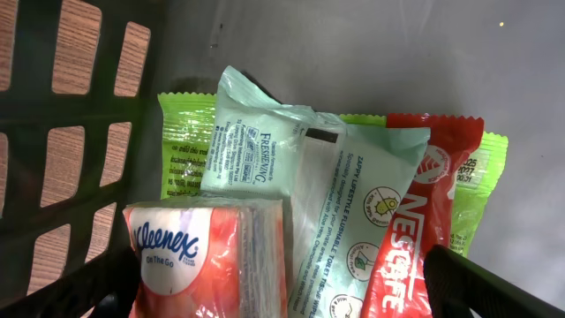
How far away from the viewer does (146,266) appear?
3.33 inches

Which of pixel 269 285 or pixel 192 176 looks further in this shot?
pixel 192 176

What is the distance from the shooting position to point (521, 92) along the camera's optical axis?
119 mm

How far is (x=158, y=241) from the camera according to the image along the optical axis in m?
0.08

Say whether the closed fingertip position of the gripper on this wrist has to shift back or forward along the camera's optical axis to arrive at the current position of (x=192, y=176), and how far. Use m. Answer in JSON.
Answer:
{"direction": "forward", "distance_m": 0.031}

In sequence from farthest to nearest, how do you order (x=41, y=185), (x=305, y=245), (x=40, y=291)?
(x=305, y=245), (x=41, y=185), (x=40, y=291)

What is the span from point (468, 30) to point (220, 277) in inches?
5.21

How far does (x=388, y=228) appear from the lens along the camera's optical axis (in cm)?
11.0

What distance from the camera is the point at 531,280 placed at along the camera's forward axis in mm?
135

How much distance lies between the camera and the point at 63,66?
80 mm

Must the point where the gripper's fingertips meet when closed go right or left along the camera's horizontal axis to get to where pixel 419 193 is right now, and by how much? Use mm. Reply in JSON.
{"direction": "right", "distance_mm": 53}

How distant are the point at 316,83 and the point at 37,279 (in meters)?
0.13

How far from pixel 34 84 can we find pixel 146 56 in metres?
0.04

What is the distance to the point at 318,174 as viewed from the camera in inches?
4.24

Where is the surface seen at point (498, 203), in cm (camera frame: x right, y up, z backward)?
(9.8, -2.0, -13.0)

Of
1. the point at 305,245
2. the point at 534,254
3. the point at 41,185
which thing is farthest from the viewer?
the point at 534,254

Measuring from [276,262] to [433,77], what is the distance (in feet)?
0.33

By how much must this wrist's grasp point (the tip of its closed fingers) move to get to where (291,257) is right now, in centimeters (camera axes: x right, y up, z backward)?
(0.4, -0.4, -1.4)

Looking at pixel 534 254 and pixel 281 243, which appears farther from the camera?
pixel 534 254

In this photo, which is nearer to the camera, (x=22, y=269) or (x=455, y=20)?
(x=22, y=269)

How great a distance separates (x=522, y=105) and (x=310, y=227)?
0.342 feet

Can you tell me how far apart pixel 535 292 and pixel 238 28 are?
0.610 ft

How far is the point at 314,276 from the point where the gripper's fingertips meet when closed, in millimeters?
21

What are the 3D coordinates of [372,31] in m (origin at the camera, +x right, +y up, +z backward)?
(0.037, 0.054, -0.120)

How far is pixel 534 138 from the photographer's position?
4.82 inches

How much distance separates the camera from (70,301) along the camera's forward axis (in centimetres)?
6.6

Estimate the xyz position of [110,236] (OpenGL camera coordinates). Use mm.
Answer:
(-77, -34, -127)
